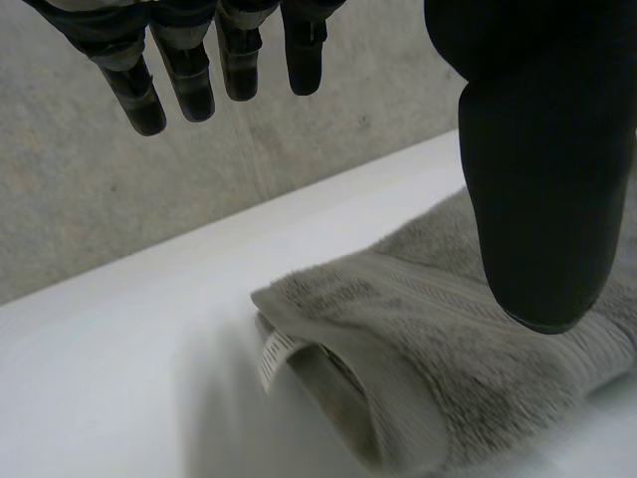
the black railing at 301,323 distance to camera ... Not in the image.
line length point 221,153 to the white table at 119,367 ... 39 centimetres.
